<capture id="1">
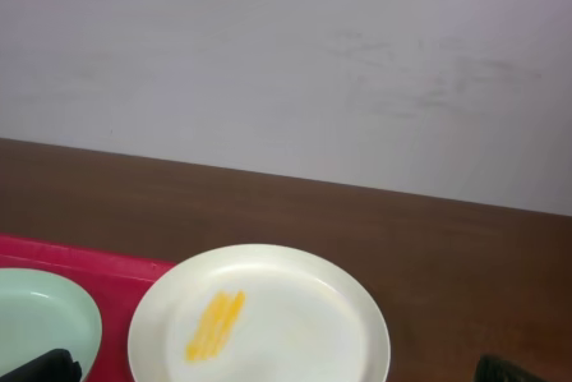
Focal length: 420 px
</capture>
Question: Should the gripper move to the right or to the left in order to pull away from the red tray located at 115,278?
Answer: Right.

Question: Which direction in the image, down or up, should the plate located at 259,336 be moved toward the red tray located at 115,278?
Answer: Up.

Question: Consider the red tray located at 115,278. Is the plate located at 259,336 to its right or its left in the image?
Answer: Right.

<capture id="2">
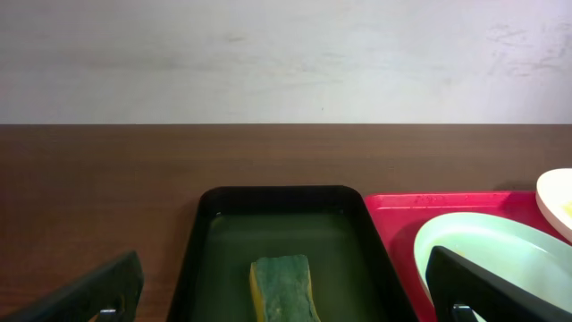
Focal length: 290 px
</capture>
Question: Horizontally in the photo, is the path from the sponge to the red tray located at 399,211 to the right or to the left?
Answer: Right.

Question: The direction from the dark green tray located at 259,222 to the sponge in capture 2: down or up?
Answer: Down.

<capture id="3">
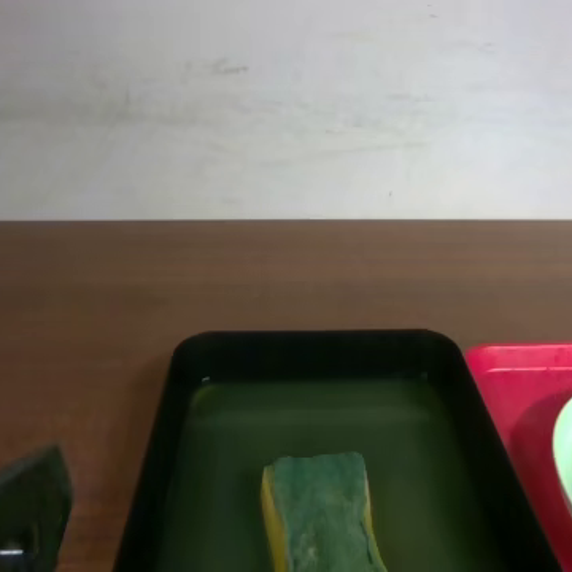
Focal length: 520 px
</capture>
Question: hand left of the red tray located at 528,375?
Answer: Yes.

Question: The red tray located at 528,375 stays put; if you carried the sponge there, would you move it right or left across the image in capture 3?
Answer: Right.

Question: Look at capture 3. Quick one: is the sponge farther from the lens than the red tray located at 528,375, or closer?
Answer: Closer.

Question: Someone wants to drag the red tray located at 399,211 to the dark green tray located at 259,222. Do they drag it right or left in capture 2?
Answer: Left.

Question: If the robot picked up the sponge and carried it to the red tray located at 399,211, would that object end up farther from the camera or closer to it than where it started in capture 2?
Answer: Farther.

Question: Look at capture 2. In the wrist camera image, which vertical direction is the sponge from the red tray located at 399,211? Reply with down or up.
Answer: Down.

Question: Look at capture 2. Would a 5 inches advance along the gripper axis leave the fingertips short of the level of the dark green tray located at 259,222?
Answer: Yes.

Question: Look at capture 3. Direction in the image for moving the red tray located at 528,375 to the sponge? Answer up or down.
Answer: Down.

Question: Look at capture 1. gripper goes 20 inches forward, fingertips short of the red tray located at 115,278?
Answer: No.

